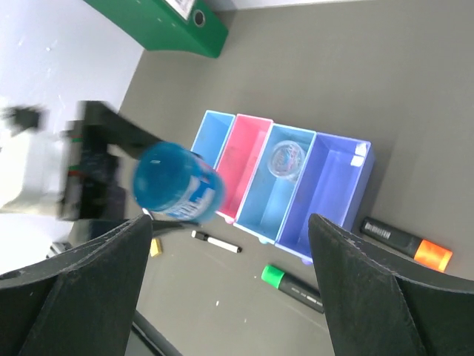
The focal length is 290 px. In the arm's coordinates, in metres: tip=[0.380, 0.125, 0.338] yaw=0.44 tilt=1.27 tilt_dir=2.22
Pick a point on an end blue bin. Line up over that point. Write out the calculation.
End blue bin: at (216, 124)
Spot straight below the gripper: (352, 259)
Error right in the picture ≈ -0.210 m
Error up in the picture ≈ 0.252 m
Picture right, in the arm's axes = (cos(yaw), sin(yaw)) = (cos(0.44), sin(0.44)) = (0.905, 0.426)
Picture up, in the arm's axes = (-sin(yaw), cos(yaw)) = (-0.426, 0.905)
Move = error right × picture right + error up × picture up = -0.210 × (0.905, 0.426) + 0.252 × (-0.426, 0.905) = (-0.297, 0.139) m
New position = tip + move = (0.380, 0.125) + (-0.297, 0.139) = (0.083, 0.264) m
Distance to move = √((-0.297)² + 0.139²) = 0.328 m
Lined up before moving (within 0.02 m)? 0.328 ≥ 0.02, so no
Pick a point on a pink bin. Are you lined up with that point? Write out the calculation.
Pink bin: at (249, 133)
Spot straight below the gripper: (352, 259)
Error right in the picture ≈ -0.146 m
Error up in the picture ≈ 0.220 m
Picture right, in the arm's axes = (cos(yaw), sin(yaw)) = (cos(0.44), sin(0.44)) = (0.905, 0.426)
Picture up, in the arm's axes = (-sin(yaw), cos(yaw)) = (-0.426, 0.905)
Move = error right × picture right + error up × picture up = -0.146 × (0.905, 0.426) + 0.220 × (-0.426, 0.905) = (-0.226, 0.137) m
New position = tip + move = (0.380, 0.125) + (-0.226, 0.137) = (0.154, 0.262) m
Distance to move = √((-0.226)² + 0.137²) = 0.264 m
Lined up (within 0.02 m)? 0.264 ≥ 0.02, so no
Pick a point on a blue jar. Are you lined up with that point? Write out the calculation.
Blue jar: at (175, 185)
Spot straight below the gripper: (352, 259)
Error right in the picture ≈ -0.087 m
Error up in the picture ≈ 0.046 m
Picture right, in the arm's axes = (cos(yaw), sin(yaw)) = (cos(0.44), sin(0.44)) = (0.905, 0.426)
Picture up, in the arm's axes = (-sin(yaw), cos(yaw)) = (-0.426, 0.905)
Move = error right × picture right + error up × picture up = -0.087 × (0.905, 0.426) + 0.046 × (-0.426, 0.905) = (-0.098, 0.005) m
New position = tip + move = (0.380, 0.125) + (-0.098, 0.005) = (0.282, 0.130) m
Distance to move = √((-0.098)² + 0.005²) = 0.098 m
Lined up (within 0.02 m)? 0.098 ≥ 0.02, so no
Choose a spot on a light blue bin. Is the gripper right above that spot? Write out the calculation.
Light blue bin: at (261, 216)
Spot straight below the gripper: (352, 259)
Error right in the picture ≈ -0.140 m
Error up in the picture ≈ 0.074 m
Picture right, in the arm's axes = (cos(yaw), sin(yaw)) = (cos(0.44), sin(0.44)) = (0.905, 0.426)
Picture up, in the arm's axes = (-sin(yaw), cos(yaw)) = (-0.426, 0.905)
Move = error right × picture right + error up × picture up = -0.140 × (0.905, 0.426) + 0.074 × (-0.426, 0.905) = (-0.158, 0.007) m
New position = tip + move = (0.380, 0.125) + (-0.158, 0.007) = (0.222, 0.132) m
Distance to move = √((-0.158)² + 0.007²) = 0.158 m
Lined up (within 0.02 m)? 0.158 ≥ 0.02, so no
